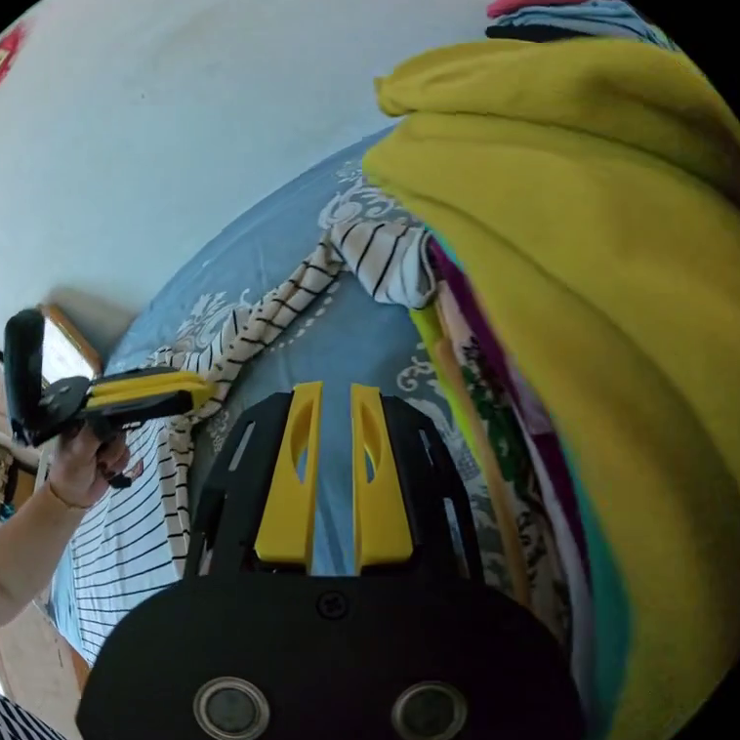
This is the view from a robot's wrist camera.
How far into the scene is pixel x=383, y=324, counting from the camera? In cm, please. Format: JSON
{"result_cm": 28.3}
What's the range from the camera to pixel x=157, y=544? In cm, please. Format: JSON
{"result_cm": 25.6}
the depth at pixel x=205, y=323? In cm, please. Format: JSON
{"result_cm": 48.1}
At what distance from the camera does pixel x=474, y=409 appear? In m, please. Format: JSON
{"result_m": 0.171}
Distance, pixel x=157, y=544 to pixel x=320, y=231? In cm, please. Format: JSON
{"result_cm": 56.8}
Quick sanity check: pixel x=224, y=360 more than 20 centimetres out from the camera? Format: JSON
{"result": true}
